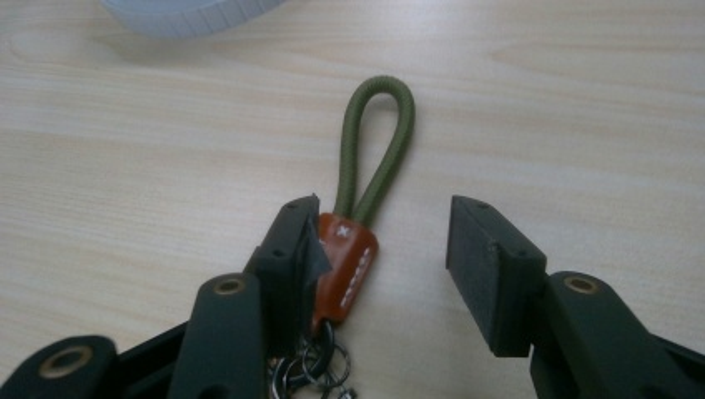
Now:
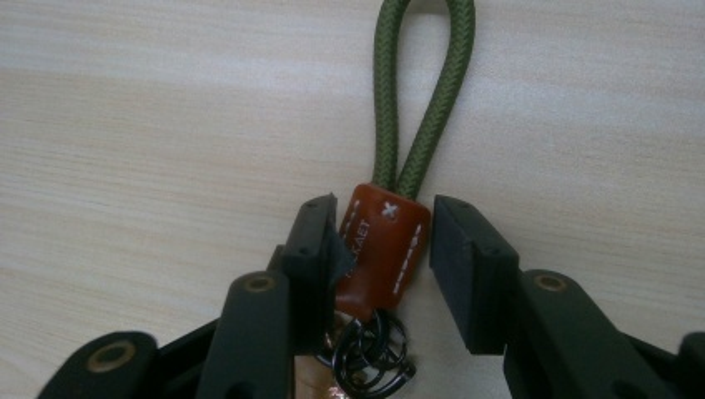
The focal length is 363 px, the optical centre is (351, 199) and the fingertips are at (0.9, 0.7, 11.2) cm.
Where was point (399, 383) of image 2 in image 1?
out of view
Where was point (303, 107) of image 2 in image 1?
[281, 165]
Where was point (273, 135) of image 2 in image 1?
[255, 184]
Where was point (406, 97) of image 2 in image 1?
[363, 161]
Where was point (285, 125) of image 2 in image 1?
[265, 178]
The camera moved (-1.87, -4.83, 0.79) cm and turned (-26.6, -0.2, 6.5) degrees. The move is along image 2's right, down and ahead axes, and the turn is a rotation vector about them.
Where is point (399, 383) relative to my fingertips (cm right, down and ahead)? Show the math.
Match in image 1: out of view, so can't triangulate
Estimated depth ≈ 11.4 cm
Right of the camera = (x - centre x) * depth / focal length = (399 - 351) * 11.4 / 363 = 1.5 cm
Down from the camera = (y - centre y) * depth / focal length = (383 - 199) * 11.4 / 363 = 5.8 cm
From the fingertips = (right, down, depth) - fingertips = (1.5, 5.8, 11.4) - (0.9, 0.7, 11.2) = (0.6, 5.1, 0.2) cm
Would closing now pinch that exact spot? no
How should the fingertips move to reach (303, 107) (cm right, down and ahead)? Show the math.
Match in image 1: (281, 165)
Lens distortion: small
Corrected for the turn = (281, 165) rotated by (26.6, 0.2, -6.5) degrees = (256, -16)
Parallax in y = -16 - 107 = -123 px
Pixels from centre = -16 - 199 = -215 px
Depth = (focal length * move down - pixels from centre * move ahead) / parallax = (363 * (-4.83) - (-215) * 0.79) / (-123) = (-1753.29 - (-169.85)) / (-123) = -1583.44 / (-123) = 12.9 cm
Right of the camera = (x - centre x) * depth / focal length = (303 - 351) * 12.9 / 363 = -1.7 cm
Down from the camera = (y - centre y) * depth / focal length = (107 - 199) * 12.9 / 363 = -3.3 cm
From the fingertips = (right, down, depth) - fingertips = (-1.7, -3.3, 12.9) - (0.9, 0.7, 11.2) = (-2.6, -4.0, 1.7) cm
Would closing now pinch that exact spot? no
